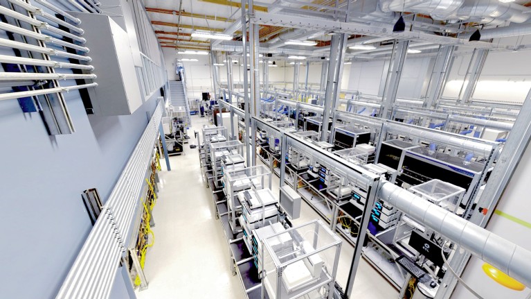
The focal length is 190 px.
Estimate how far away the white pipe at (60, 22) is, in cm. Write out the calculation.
Endpoints: (37, 11), (84, 32)
Physical span ~ 33.6 cm
Apparent span = sqrt((84 - 37)**2 + (32 - 11)**2) = 51 px
Depth = focal length * physical span / apparent span = 190 * 33.6 / 51 = 125.2 cm
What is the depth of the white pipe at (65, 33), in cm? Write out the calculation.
Endpoints: (41, 24), (86, 40)
Physical span ~ 31.0 cm
Apparent span = sqrt((86 - 41)**2 + (40 - 24)**2) = 48 px
Depth = focal length * physical span / apparent span = 190 * 31.0 / 48 = 122.7 cm
